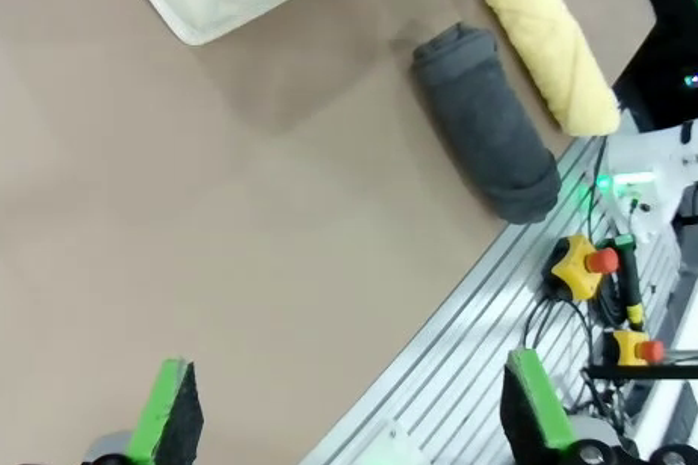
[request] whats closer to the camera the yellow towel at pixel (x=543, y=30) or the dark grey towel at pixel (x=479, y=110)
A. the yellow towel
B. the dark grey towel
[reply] B
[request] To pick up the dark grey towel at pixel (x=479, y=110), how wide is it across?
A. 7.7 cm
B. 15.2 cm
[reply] A
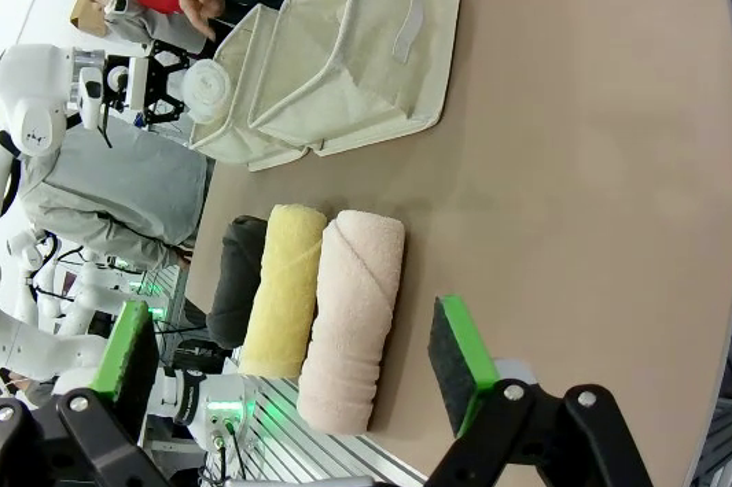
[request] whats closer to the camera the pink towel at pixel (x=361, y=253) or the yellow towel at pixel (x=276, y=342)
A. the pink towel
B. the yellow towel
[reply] A
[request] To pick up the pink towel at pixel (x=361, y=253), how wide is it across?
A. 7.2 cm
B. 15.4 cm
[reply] A
